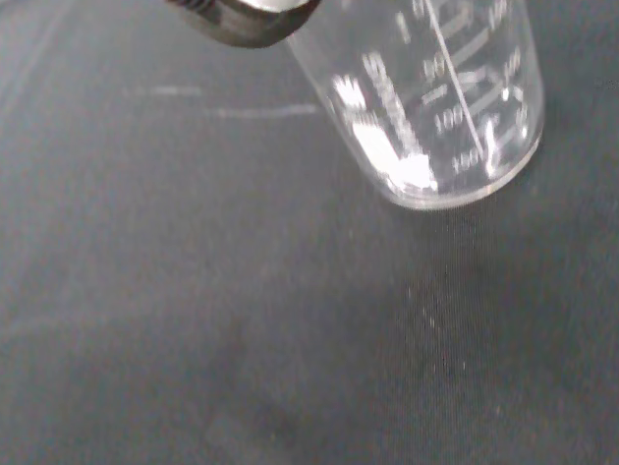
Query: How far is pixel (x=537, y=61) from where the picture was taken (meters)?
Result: 0.215 meters
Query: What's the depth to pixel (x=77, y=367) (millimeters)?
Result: 242 millimeters
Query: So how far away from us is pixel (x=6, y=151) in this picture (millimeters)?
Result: 381 millimeters
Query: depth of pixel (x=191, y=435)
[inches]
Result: 7.8 inches
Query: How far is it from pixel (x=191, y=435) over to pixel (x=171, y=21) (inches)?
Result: 10.6 inches
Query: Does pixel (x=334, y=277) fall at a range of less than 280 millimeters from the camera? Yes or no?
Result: Yes
